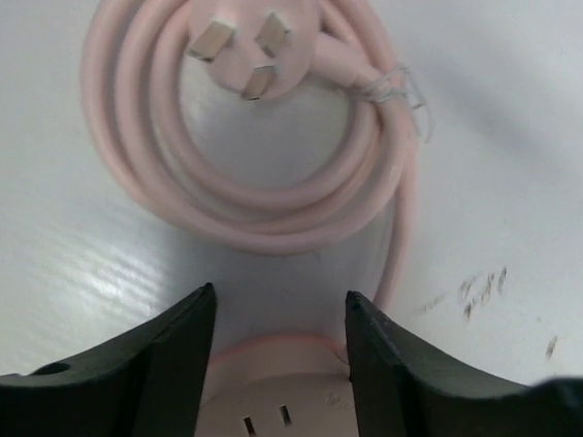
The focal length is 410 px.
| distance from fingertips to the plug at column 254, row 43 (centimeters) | 8.5 |
